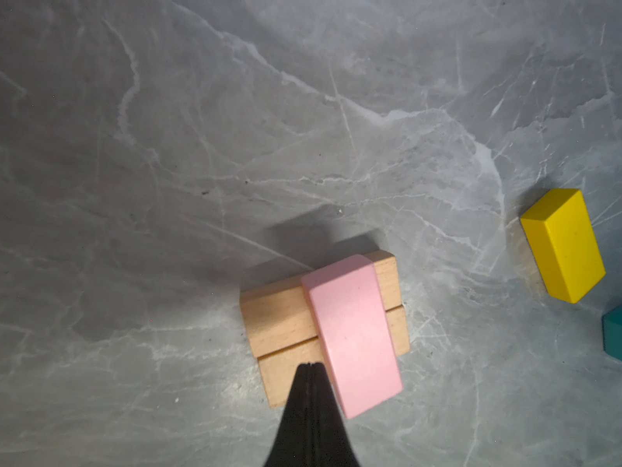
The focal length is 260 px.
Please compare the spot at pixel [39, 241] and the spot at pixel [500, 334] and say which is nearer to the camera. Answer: It's the spot at pixel [39, 241].
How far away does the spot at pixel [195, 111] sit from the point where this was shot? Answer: Close to 10.9 centimetres.
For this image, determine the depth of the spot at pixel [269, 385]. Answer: Close to 12.0 centimetres.
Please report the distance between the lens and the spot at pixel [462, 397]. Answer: I'd estimate 17.2 centimetres.
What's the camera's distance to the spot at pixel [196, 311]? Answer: Roughly 12.1 centimetres from the viewpoint.
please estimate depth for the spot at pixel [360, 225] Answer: Roughly 13.5 centimetres from the viewpoint.
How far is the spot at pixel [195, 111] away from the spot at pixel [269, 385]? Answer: Around 11.6 centimetres.
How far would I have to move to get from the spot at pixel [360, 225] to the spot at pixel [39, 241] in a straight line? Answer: approx 13.6 centimetres
